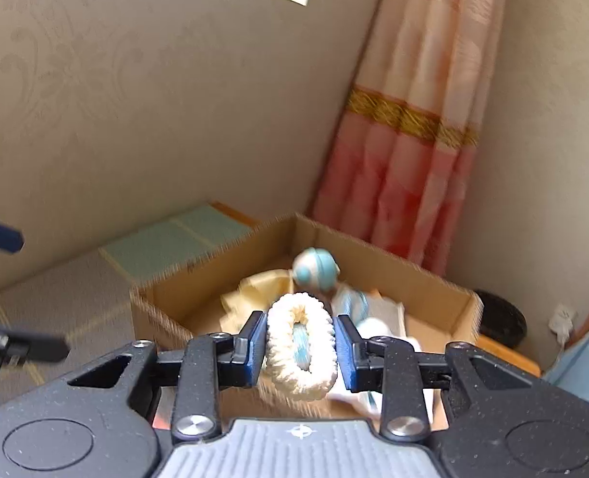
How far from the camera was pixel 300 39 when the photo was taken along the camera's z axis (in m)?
0.56

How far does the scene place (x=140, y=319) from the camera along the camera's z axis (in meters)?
0.25

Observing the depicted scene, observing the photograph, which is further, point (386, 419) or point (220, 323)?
point (220, 323)

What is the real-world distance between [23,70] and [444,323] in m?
0.53

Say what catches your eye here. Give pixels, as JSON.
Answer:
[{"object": "fluffy ring", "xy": [299, 353]}, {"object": "box", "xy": [159, 308]}]

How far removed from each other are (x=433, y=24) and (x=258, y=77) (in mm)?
431

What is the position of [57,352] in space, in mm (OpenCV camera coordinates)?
(-127, 60, 154)

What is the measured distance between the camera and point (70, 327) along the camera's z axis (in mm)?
293

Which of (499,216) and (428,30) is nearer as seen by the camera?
(428,30)

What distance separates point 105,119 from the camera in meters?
0.35

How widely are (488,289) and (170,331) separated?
1.16 meters

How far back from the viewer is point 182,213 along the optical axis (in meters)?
0.52

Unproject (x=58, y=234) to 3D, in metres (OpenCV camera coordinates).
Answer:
(-0.279, -0.005, 0.357)

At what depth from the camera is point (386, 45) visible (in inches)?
28.05

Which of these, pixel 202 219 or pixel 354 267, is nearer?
pixel 354 267

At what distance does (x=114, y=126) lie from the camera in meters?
0.36

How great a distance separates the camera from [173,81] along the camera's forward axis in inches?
15.89

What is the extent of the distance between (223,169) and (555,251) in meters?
1.05
